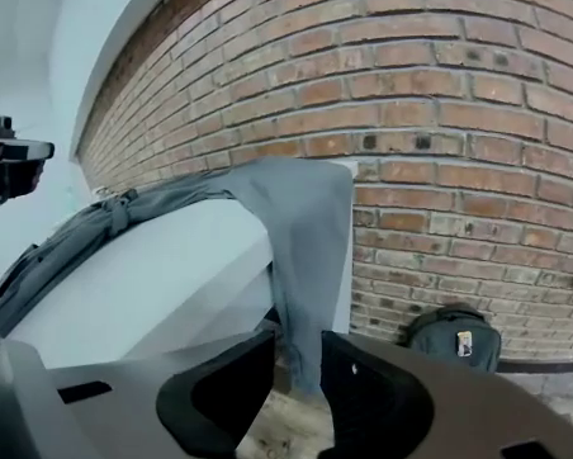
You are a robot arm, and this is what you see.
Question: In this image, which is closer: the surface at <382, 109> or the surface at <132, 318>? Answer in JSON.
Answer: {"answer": "surface at <132, 318>"}

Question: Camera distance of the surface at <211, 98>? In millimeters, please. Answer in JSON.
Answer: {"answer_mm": 501}

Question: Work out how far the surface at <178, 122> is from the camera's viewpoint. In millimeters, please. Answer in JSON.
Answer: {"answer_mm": 610}

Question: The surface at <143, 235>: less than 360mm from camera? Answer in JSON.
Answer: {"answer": true}

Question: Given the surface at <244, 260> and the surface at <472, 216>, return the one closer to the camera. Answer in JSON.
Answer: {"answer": "surface at <244, 260>"}

